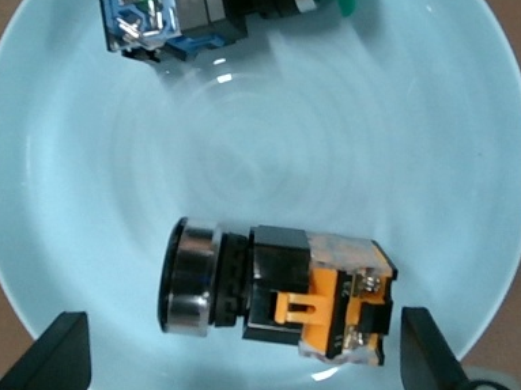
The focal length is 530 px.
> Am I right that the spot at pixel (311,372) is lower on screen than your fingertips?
Yes.
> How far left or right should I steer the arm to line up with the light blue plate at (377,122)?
Right: 4.4 centimetres.
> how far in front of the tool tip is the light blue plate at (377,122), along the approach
2.3 centimetres.
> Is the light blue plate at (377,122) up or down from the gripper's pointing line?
Up.
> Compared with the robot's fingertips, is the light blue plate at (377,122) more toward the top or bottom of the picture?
Top.
